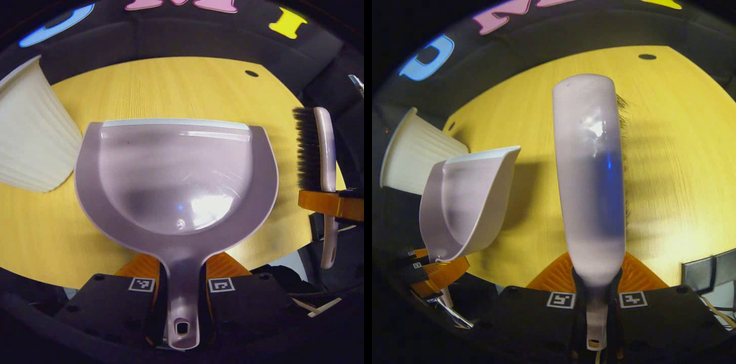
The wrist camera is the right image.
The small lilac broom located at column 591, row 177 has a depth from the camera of 8.2 cm.
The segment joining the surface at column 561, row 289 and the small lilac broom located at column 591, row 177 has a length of 8.4 cm.
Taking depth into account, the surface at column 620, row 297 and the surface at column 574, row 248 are 4.9 cm apart.
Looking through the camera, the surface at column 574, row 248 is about 9.2 cm away.
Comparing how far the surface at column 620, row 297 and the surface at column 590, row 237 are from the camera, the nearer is the surface at column 620, row 297.
